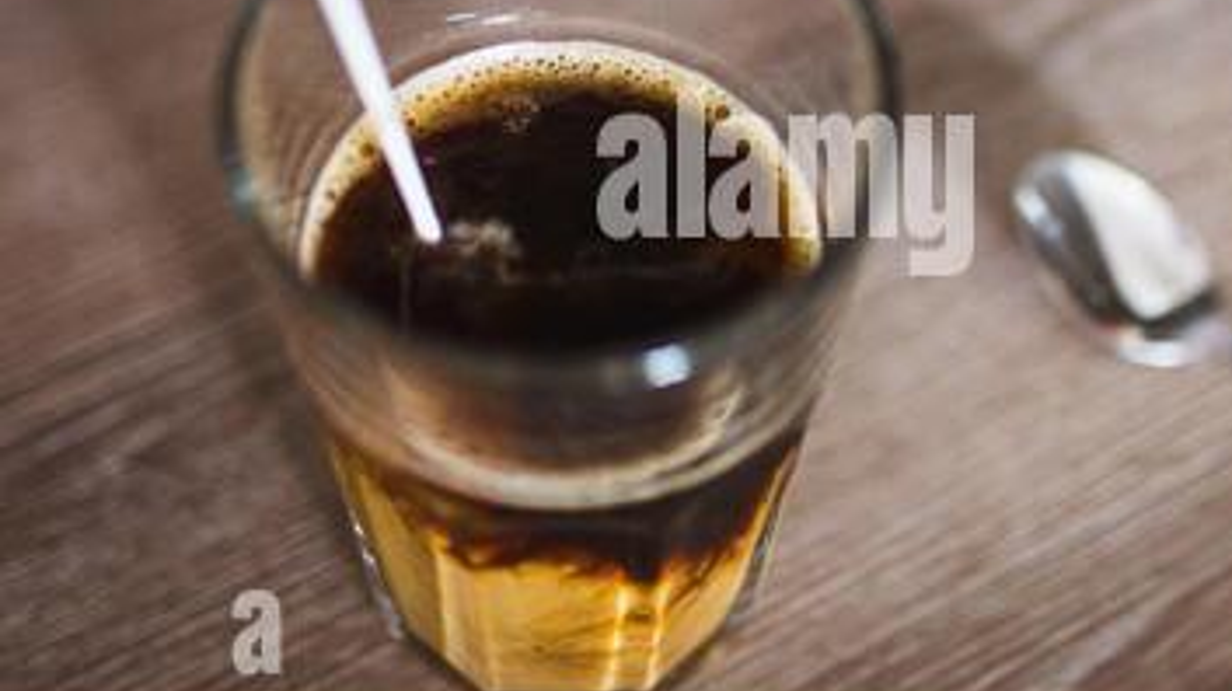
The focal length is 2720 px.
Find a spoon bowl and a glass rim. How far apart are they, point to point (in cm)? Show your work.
Spoon bowl: at (1122, 259), depth ≈ 43.3 cm
Glass rim: at (609, 357), depth ≈ 32.0 cm
Difference in the image plane ≈ 7.5 cm
Depth difference = 43.3 − 32.0 = 11.3 cm
Total distance = √(difference in the image plane² + depth difference²) = √(7.5² + 11.3²) = 13.6 cm
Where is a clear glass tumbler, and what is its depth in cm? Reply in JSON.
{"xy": [556, 437], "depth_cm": 33.6}
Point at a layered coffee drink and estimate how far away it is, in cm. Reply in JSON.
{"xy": [546, 305], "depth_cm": 35.6}
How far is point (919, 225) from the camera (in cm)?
44.4
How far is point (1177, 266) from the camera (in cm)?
43.3
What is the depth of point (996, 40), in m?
0.463
